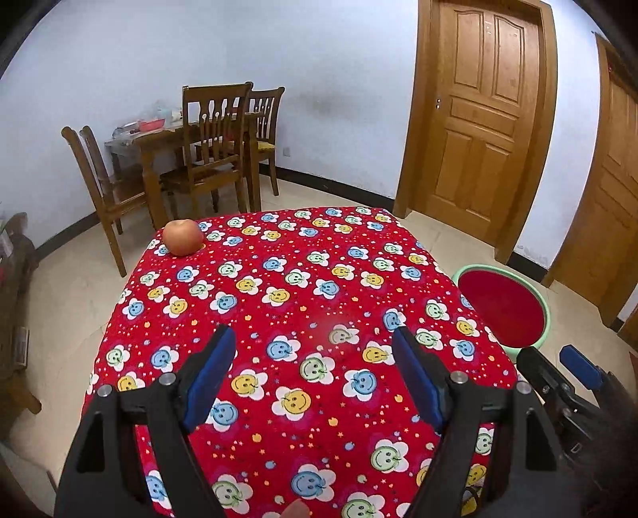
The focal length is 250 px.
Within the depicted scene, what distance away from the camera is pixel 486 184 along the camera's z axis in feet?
4.685

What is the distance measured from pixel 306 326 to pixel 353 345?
62 mm

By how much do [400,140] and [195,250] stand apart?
1608 mm

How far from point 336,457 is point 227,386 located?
0.426 feet

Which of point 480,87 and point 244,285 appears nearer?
point 244,285

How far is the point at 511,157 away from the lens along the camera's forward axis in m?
1.196

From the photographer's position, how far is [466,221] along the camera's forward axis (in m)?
1.655

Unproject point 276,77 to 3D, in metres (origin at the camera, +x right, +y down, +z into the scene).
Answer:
(-0.367, -1.715, 1.754)

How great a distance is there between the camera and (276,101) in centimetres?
152.8

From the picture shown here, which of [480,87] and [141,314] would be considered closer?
[141,314]

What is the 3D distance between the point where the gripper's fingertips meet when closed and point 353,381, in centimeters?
14.1

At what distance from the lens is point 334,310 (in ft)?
1.039

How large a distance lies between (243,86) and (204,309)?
47.14 inches

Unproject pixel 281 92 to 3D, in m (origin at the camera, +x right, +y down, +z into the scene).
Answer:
(-0.263, -1.295, 1.516)

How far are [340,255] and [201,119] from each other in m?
1.036

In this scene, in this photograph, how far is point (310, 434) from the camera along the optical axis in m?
0.187

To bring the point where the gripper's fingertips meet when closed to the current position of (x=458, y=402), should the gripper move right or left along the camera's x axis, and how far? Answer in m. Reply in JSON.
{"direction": "right", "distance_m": 0.046}

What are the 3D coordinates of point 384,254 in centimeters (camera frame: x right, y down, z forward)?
(12.2, -1.7, 42.7)

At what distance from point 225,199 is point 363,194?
1153mm

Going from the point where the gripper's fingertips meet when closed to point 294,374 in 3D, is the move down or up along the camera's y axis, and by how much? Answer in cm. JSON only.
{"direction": "down", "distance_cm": 8.2}

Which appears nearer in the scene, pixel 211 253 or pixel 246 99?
pixel 211 253

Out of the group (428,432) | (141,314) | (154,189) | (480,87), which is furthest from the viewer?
(480,87)

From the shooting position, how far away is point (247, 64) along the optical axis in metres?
1.812

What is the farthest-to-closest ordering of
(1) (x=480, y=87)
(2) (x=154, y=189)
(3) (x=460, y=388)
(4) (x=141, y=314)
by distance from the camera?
1. (1) (x=480, y=87)
2. (2) (x=154, y=189)
3. (4) (x=141, y=314)
4. (3) (x=460, y=388)

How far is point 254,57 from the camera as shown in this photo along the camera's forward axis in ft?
5.682

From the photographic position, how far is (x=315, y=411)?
207 mm

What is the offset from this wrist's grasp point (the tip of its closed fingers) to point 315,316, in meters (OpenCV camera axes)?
(-0.001, 0.032, 0.177)
